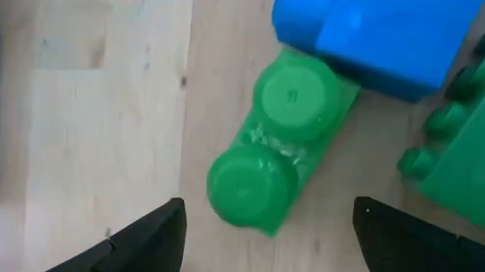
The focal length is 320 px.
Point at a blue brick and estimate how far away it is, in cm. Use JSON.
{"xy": [383, 22], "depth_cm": 9.7}
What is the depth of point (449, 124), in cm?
9.7
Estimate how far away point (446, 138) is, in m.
0.10
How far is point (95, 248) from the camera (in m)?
0.07
